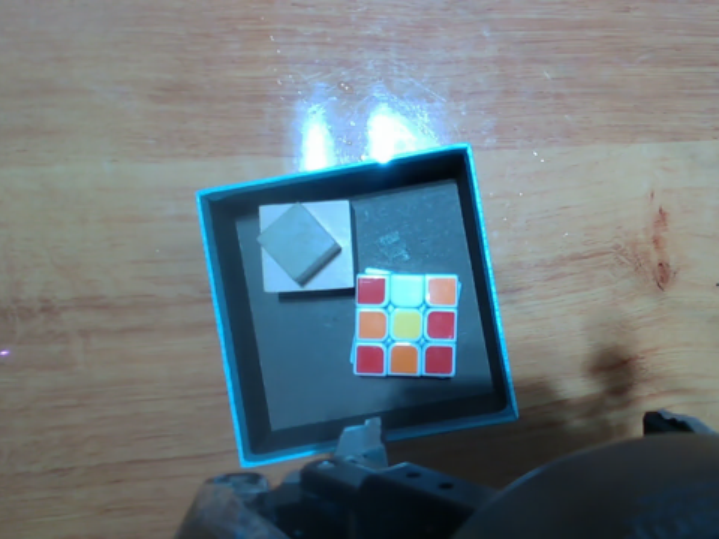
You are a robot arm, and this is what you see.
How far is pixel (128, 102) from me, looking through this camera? Approx. 43.1 cm.
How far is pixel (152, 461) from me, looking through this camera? Approx. 43.5 cm.
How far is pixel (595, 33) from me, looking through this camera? Approx. 41.6 cm.
